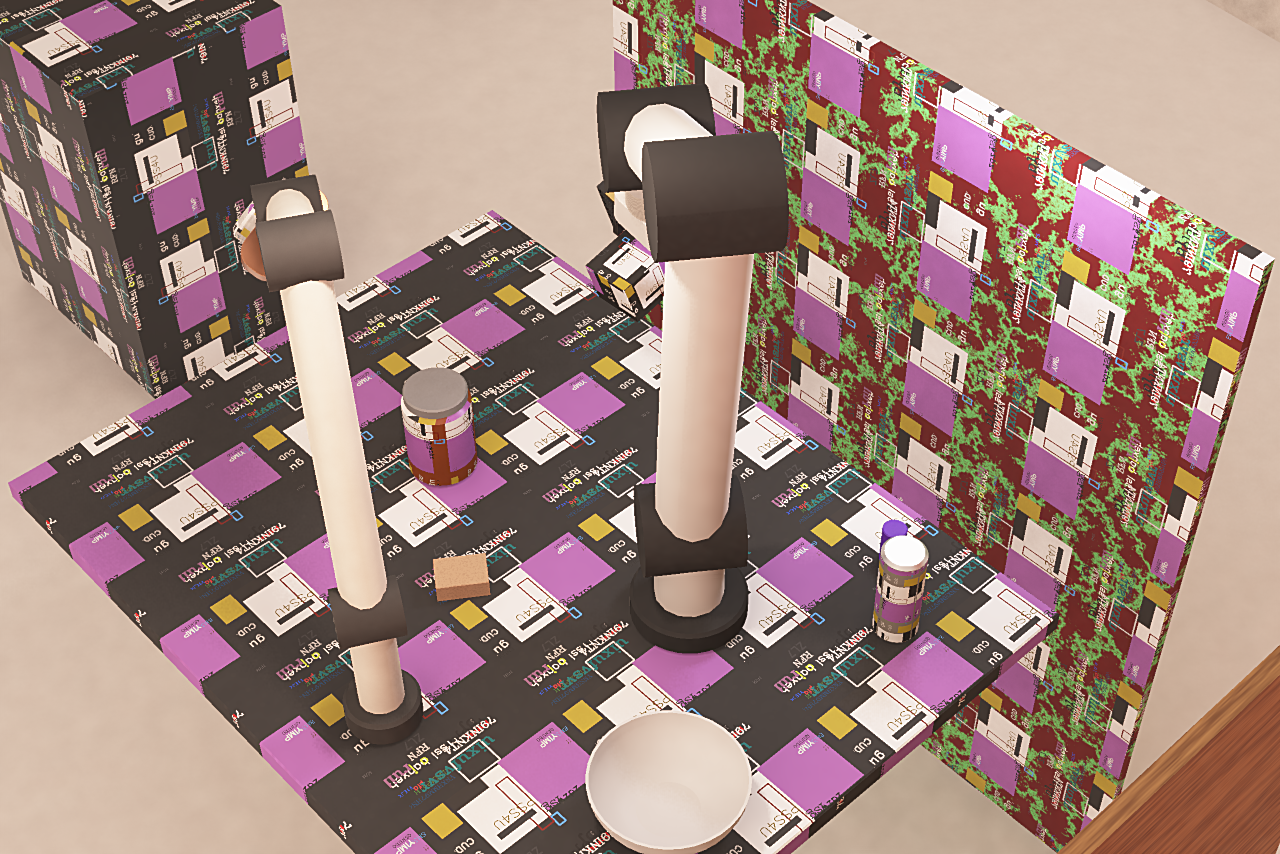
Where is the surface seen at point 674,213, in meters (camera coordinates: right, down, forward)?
(0.029, -0.182, 1.664)

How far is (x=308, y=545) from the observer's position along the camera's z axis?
236.4 centimetres

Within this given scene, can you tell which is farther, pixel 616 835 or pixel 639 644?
pixel 639 644

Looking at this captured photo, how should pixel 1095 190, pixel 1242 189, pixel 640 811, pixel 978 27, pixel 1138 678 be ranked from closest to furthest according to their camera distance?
pixel 640 811 → pixel 1095 190 → pixel 1138 678 → pixel 1242 189 → pixel 978 27

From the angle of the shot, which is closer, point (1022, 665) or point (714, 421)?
point (714, 421)

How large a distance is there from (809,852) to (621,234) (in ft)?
3.774

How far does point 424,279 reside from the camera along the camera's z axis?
106.74 inches

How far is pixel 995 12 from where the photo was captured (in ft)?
15.314

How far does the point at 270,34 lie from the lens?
3.468 meters

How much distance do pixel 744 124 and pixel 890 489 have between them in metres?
0.584

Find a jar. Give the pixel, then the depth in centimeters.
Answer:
(439,426), 235.1 centimeters

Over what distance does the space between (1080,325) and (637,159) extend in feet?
2.389

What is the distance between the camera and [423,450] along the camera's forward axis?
93.87 inches

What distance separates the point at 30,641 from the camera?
333.6 cm

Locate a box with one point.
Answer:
(461, 577)

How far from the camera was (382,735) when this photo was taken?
2.139 metres

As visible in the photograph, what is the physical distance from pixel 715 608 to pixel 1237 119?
8.576 feet

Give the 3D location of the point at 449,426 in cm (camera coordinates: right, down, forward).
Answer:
(-23.0, -0.1, 235.6)

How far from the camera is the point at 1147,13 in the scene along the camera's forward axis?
183.41 inches
